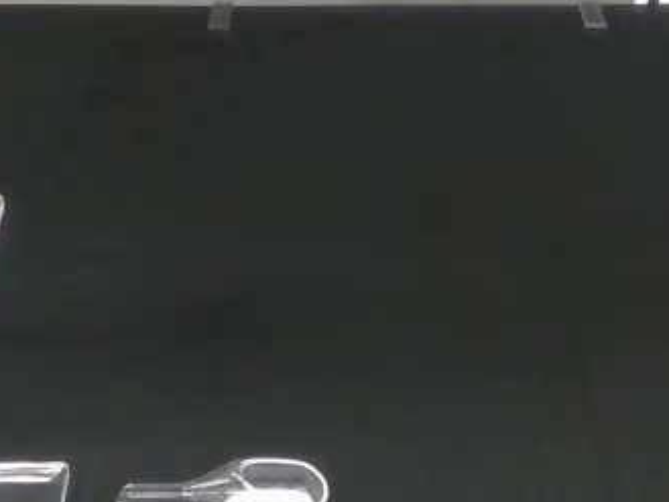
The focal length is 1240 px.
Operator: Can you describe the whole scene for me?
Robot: Most of the view is a plain, very dark surface with a pale strip along the top and two small tabs that look like tape at its upper edge. Along the bottom, a see-through object with a rounded end and a narrow neck is partly in view, with part of another shiny, clear-looking object in the left corner. A small bright sliver of something else shows at the left edge.
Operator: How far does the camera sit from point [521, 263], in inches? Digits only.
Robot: 31.2
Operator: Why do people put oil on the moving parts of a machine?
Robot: Oil reduces friction between the parts, so they move smoothly and wear out more slowly.
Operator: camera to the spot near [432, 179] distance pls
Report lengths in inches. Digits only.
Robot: 34.1
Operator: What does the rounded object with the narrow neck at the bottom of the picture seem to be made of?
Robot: It seems to be made of clear glass or a similar transparent material.
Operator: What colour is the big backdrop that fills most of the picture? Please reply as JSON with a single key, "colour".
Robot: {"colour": "black"}
